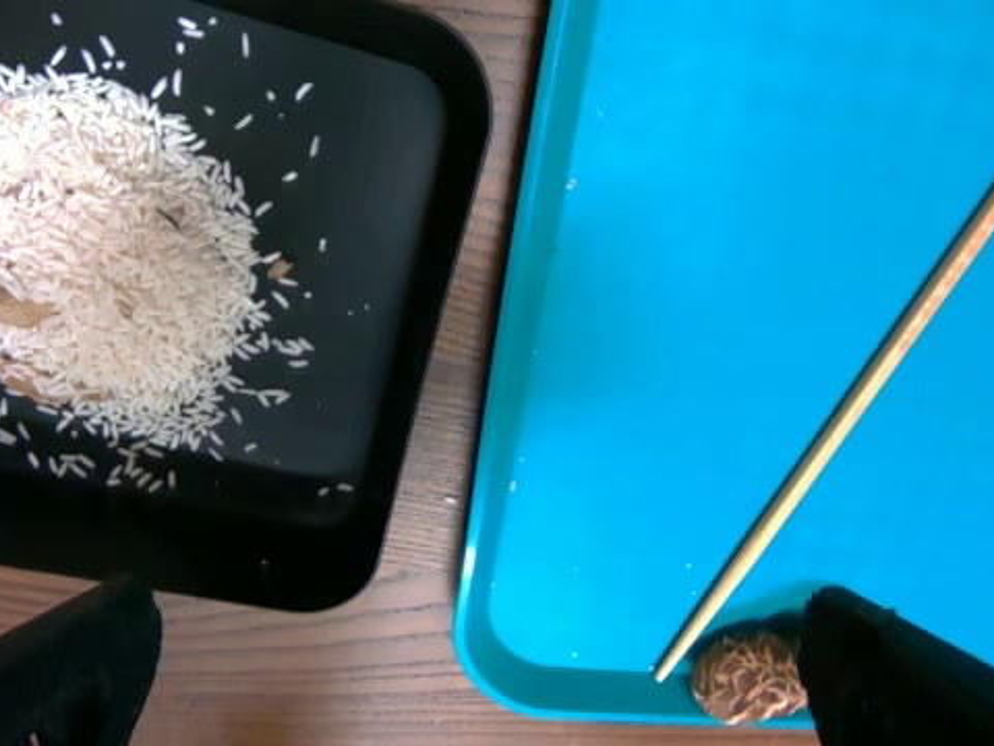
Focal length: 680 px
[request] Someone sharing the camera's viewpoint is told to glance toward the teal tray seen at x=777, y=141. With 12 o'clock straight ahead, should they glance nearer 9 o'clock or 3 o'clock?
[reply] 3 o'clock
[request] Pushing it away from the image centre, which direction does the teal tray seen at x=777, y=141 go: left or right?
[reply] Right
